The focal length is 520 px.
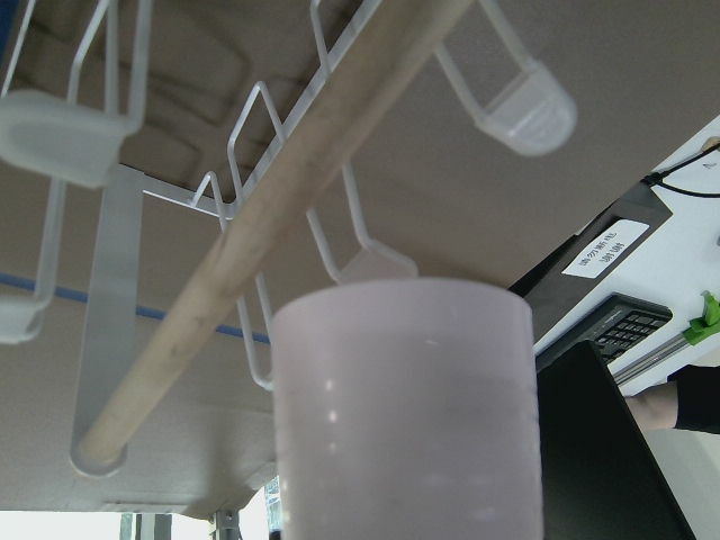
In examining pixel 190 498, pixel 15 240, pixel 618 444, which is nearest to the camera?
pixel 15 240

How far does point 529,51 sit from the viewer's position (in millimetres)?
297

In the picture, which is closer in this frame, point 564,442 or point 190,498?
point 564,442

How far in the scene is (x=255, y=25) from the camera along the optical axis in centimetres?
25.5

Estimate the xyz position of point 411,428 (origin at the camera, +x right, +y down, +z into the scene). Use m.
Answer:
(0.010, 0.033, 0.109)

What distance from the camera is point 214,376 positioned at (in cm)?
47.6

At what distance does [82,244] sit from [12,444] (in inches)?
11.29

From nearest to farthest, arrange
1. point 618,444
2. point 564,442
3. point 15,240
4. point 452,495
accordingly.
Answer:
point 452,495
point 15,240
point 618,444
point 564,442

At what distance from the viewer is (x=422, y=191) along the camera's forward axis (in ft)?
1.183

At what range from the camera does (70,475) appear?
22.02 inches

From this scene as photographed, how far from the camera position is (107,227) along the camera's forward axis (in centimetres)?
26.1

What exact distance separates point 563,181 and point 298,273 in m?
0.208

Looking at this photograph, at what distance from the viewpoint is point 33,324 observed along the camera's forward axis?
155mm

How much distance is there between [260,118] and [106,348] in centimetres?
14.8

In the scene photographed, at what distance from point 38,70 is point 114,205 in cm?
7.1

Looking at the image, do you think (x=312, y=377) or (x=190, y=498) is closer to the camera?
(x=312, y=377)

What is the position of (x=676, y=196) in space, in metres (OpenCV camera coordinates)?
(0.358, -0.082, 0.589)

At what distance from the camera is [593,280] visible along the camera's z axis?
0.560 meters

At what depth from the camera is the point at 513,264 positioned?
44.6cm

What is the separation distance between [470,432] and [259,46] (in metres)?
0.224

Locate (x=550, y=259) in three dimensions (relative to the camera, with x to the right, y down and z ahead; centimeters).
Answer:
(19.1, -0.9, 52.6)

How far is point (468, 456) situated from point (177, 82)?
0.239 m

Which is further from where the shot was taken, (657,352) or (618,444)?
(657,352)
